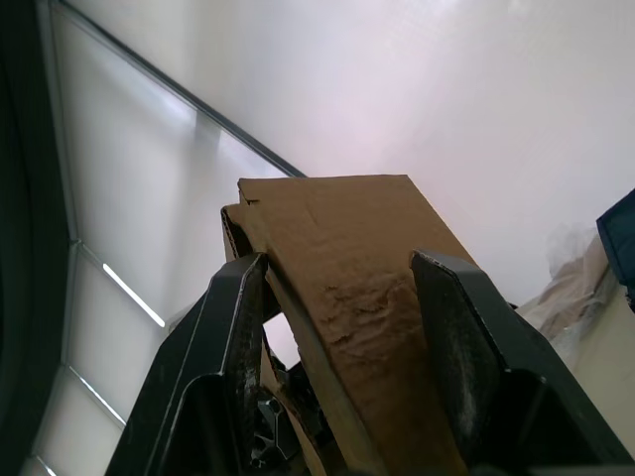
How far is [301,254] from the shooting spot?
10.7 centimetres

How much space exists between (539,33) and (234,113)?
2.047 ft

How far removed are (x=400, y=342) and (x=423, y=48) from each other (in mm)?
730

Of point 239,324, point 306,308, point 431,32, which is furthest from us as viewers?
point 431,32

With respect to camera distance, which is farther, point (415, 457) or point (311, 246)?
point (311, 246)

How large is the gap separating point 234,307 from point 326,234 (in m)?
0.05

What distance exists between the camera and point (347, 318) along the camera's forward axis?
3.82 inches

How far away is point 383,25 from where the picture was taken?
2.348ft

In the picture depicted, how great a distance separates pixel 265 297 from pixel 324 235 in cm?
2.5

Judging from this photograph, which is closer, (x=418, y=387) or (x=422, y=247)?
(x=418, y=387)

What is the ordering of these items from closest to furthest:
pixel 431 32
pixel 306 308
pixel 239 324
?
pixel 239 324
pixel 306 308
pixel 431 32

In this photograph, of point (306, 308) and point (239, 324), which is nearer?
point (239, 324)

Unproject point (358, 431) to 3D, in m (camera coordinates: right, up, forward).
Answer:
(0.009, -0.041, 0.081)

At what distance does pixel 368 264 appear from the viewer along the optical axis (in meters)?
0.11

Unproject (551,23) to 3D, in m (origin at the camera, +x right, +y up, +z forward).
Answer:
(0.353, 0.321, 0.581)

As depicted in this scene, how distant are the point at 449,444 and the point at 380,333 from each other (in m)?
0.03

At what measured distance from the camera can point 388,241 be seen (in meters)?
0.12

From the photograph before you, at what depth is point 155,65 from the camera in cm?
94.9

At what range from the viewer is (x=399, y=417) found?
8.1 centimetres

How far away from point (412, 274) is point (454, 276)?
0.03 m

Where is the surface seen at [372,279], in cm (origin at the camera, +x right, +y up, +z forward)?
(1.5, -1.2, 10.7)

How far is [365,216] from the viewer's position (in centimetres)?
12.6

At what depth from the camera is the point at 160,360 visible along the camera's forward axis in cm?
6.5
